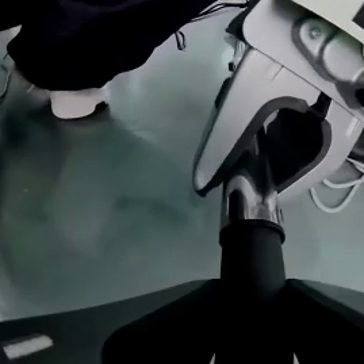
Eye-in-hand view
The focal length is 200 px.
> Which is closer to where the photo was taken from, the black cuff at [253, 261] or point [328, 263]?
The black cuff at [253, 261] is closer.
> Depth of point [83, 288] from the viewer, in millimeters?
Depth: 213 mm.
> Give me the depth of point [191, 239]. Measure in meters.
Its depth is about 0.245 m.
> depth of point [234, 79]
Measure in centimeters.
Roughly 10.0 cm from the viewpoint.
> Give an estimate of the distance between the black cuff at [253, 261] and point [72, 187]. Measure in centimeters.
Somewhere around 27.2 cm.
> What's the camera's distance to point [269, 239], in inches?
It's roughly 4.0 in from the lens.
